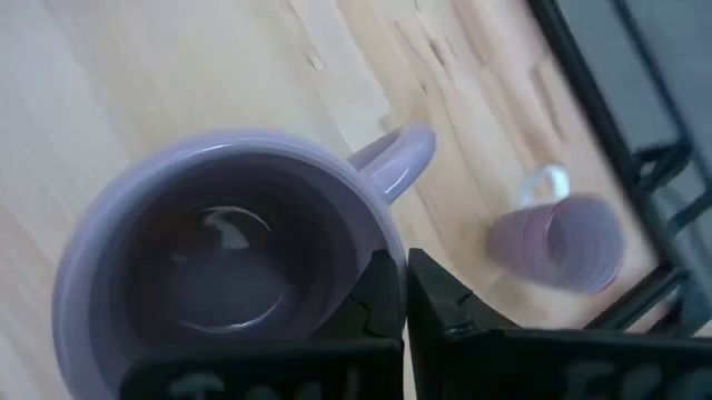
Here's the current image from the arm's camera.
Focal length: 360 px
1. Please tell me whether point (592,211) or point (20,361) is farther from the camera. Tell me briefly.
Farther: point (592,211)
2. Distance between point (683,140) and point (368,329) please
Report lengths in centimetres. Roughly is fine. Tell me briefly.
approx 56 centimeters
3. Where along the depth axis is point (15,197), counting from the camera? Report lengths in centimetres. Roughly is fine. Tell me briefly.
Estimated at 17 centimeters.
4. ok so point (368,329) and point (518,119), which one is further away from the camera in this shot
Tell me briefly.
Point (518,119), by depth.
